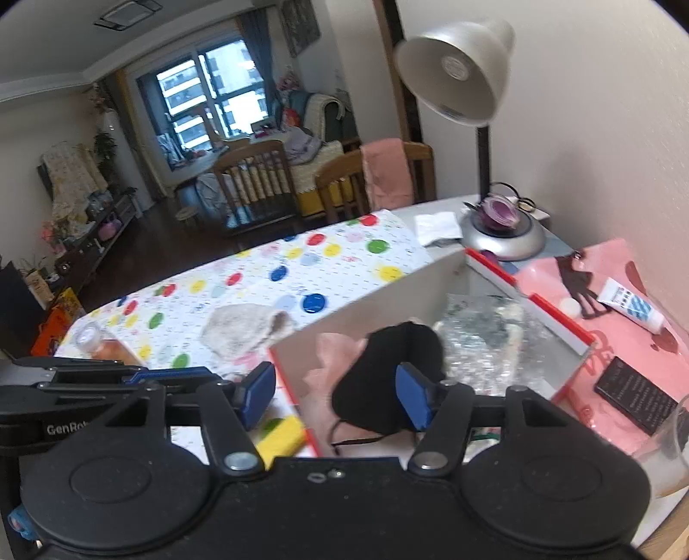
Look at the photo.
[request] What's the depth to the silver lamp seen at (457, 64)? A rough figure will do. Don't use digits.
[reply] Two hundred ninety-two millimetres
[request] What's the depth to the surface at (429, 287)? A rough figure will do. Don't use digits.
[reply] Three hundred ninety-five millimetres
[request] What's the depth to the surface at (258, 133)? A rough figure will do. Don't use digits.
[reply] Three thousand eight hundred seventy-nine millimetres
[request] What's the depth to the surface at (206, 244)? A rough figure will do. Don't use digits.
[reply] Two thousand five hundred ninety-seven millimetres
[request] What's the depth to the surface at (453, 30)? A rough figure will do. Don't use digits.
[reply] Two hundred forty-three millimetres
